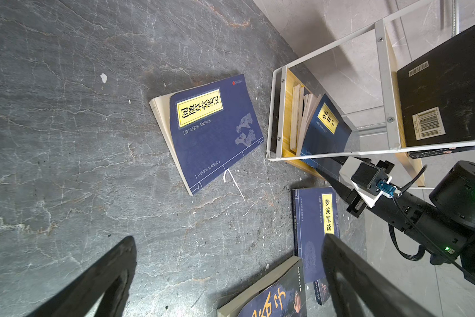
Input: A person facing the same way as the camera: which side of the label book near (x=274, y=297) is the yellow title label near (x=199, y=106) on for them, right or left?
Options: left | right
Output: left
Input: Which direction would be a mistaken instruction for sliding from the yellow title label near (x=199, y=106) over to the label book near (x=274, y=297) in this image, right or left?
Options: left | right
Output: left
